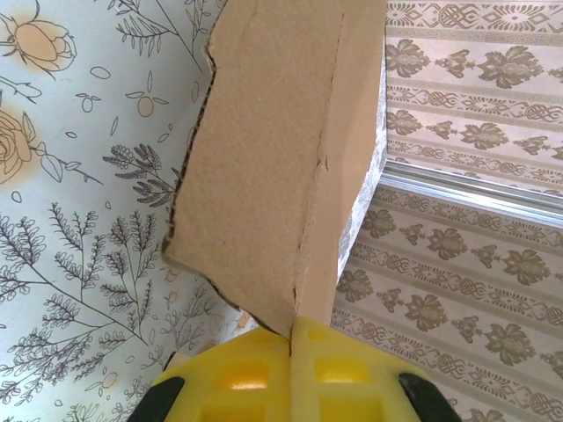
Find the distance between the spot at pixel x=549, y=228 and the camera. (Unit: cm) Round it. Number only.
63
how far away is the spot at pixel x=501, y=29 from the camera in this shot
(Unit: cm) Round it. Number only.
40
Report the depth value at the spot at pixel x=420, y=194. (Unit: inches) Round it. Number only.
28
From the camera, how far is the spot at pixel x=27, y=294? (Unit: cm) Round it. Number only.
13
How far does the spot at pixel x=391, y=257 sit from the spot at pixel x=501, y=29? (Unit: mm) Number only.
416
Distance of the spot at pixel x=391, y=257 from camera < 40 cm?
no
